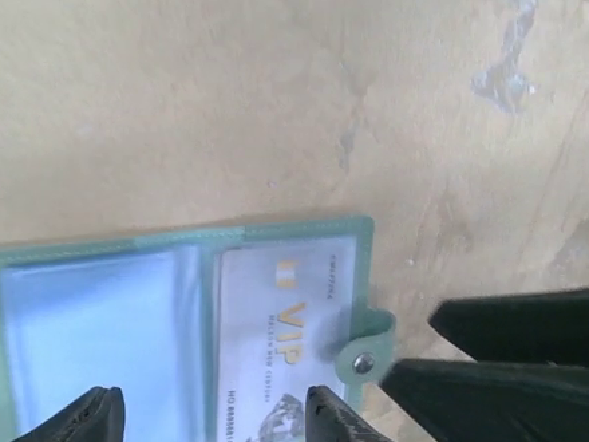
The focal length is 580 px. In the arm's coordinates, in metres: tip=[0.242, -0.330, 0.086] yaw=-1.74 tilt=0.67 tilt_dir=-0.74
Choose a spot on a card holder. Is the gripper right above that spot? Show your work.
Card holder: pixel (212, 318)
Spot straight below the gripper: (142, 319)
Error right in the image ≈ 0.027 m
Error up in the image ≈ -0.003 m
Image right, in the arm's axes = (cos(yaw), sin(yaw)) = (cos(-1.74), sin(-1.74)) = (-0.168, -0.986)
Image up, in the arm's axes = (-sin(yaw), cos(yaw)) = (0.986, -0.168)
Move = error right × image right + error up × image up = 0.027 × (-0.168, -0.986) + (-0.003) × (0.986, -0.168) = (-0.007, -0.026) m
Goal = tip + move = (0.242, -0.330) + (-0.007, -0.026) = (0.235, -0.356) m
Length of the move = √((-0.007)² + (-0.026)²) = 0.027 m
Lined up (within 0.02 m)? 0.027 ≥ 0.02, so no
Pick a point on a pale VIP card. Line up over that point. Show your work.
Pale VIP card: pixel (287, 277)
Spot straight below the gripper: (142, 319)
Error right in the image ≈ 0.059 m
Error up in the image ≈ 0.011 m
Image right, in the arm's axes = (cos(yaw), sin(yaw)) = (cos(-1.74), sin(-1.74)) = (-0.168, -0.986)
Image up, in the arm's axes = (-sin(yaw), cos(yaw)) = (0.986, -0.168)
Move = error right × image right + error up × image up = 0.059 × (-0.168, -0.986) + 0.011 × (0.986, -0.168) = (0.001, -0.060) m
Goal = tip + move = (0.242, -0.330) + (0.001, -0.060) = (0.243, -0.390) m
Length of the move = √(0.001² + (-0.060)²) = 0.060 m
Lined up before the move (within 0.02 m)? 0.060 ≥ 0.02, so no
